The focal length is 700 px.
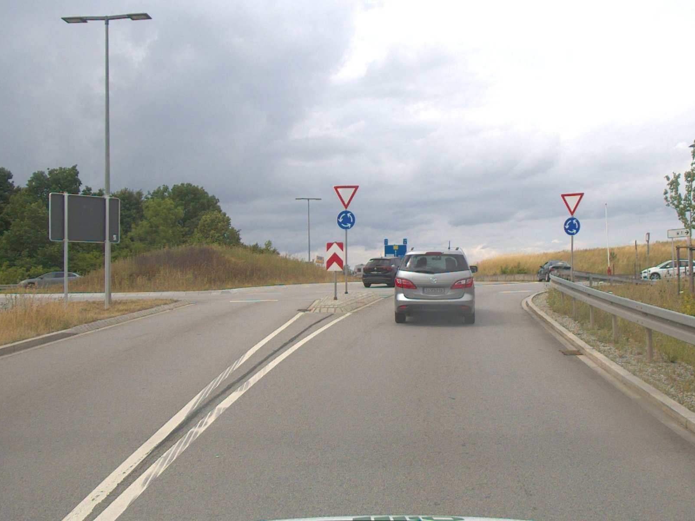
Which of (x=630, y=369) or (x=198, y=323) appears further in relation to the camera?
(x=198, y=323)

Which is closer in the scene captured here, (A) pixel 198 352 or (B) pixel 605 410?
(B) pixel 605 410

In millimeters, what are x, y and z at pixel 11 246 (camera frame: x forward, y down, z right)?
(65710, -1227, -30938)

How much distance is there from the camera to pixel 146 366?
31.5 feet

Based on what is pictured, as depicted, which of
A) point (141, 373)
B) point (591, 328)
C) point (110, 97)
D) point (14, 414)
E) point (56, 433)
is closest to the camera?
point (56, 433)

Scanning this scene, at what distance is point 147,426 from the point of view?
6.38 meters

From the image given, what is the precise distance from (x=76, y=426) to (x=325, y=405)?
2.37m

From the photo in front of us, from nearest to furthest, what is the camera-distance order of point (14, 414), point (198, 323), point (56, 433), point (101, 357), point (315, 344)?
1. point (56, 433)
2. point (14, 414)
3. point (101, 357)
4. point (315, 344)
5. point (198, 323)

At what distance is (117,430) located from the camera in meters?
6.25

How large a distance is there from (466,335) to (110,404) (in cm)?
769

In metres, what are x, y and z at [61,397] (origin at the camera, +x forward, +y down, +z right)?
(7.60, 1.39, -3.05)

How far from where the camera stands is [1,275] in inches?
2394

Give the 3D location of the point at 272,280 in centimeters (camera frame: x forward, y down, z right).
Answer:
(4223, 116, -449)

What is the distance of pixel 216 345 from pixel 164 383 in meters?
3.64

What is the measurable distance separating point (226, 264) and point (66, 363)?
109 feet

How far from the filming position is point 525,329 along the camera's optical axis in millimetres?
14371

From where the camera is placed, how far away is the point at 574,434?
6088mm

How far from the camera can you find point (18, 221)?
70070 millimetres

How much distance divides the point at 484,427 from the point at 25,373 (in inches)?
238

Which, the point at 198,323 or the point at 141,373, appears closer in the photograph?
the point at 141,373

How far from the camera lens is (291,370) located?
30.9ft

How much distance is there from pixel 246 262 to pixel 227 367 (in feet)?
116

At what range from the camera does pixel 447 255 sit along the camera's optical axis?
14.5 m
